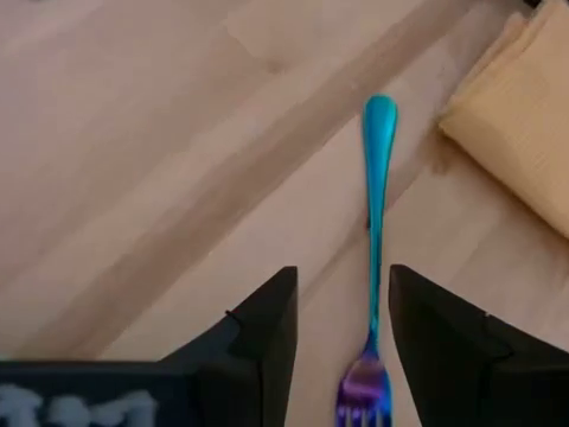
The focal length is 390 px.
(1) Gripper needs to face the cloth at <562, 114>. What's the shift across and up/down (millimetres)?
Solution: 128 mm right, then 35 mm up
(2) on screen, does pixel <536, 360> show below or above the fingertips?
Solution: below
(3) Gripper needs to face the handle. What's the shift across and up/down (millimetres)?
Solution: 31 mm right, then 35 mm up
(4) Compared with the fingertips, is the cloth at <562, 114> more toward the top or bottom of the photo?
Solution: top
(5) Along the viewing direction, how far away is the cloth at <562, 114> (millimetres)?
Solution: 206 mm
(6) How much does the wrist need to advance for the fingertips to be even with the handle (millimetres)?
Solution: 123 mm
